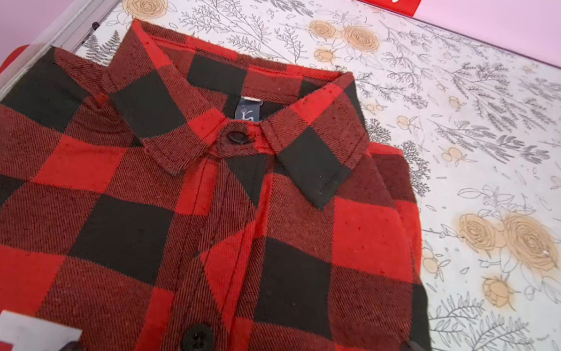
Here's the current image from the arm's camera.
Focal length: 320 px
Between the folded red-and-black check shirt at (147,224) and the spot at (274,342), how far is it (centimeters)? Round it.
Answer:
Looks like 8 centimeters.
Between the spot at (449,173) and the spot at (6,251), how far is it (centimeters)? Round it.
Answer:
Looks like 28 centimeters.
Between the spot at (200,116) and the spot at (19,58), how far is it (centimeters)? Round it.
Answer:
Looks like 21 centimeters.
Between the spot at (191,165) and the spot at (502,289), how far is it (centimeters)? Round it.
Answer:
Looks like 21 centimeters.
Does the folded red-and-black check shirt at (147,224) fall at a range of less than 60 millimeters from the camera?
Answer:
No.
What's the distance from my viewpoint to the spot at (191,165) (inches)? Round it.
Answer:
The camera is 7 inches from the spot at (191,165).
